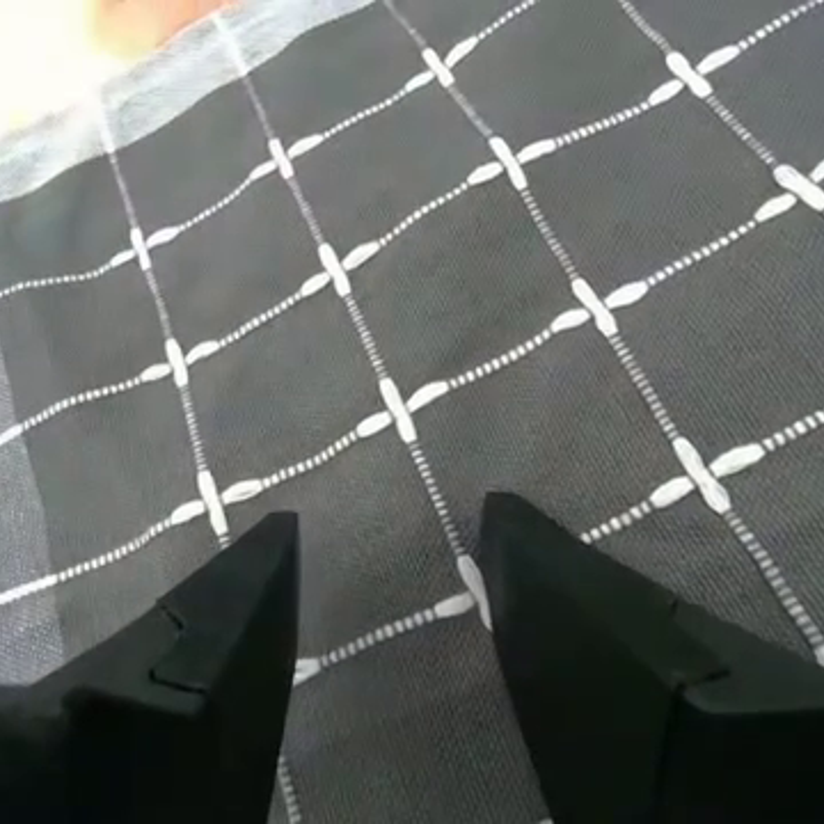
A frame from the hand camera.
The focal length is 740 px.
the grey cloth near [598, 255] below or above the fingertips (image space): Above.
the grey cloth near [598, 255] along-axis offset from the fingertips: 28 mm.
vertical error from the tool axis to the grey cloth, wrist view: 39 mm up.
